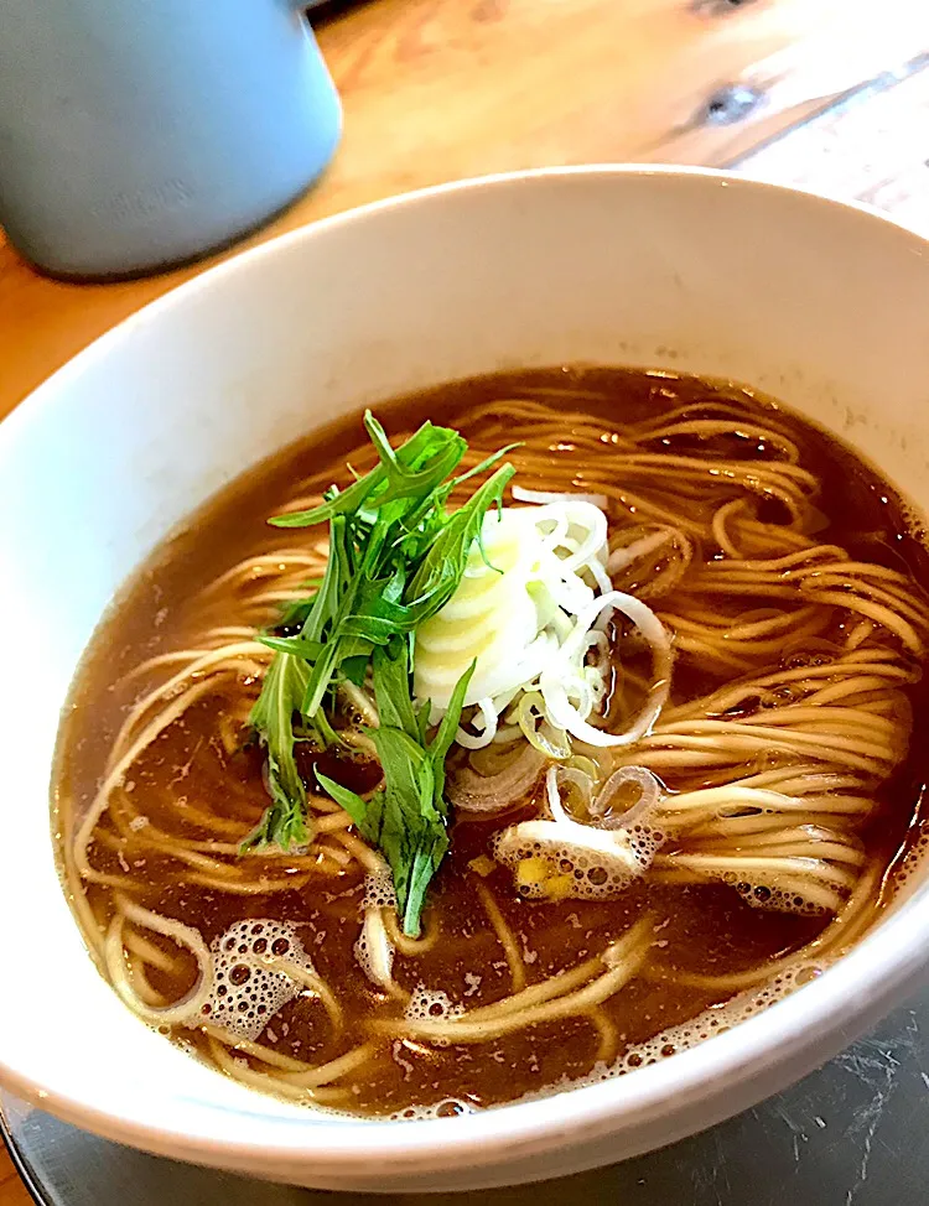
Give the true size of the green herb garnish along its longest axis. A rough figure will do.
approximately 9 cm
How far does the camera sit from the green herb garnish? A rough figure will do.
approximately 30 cm
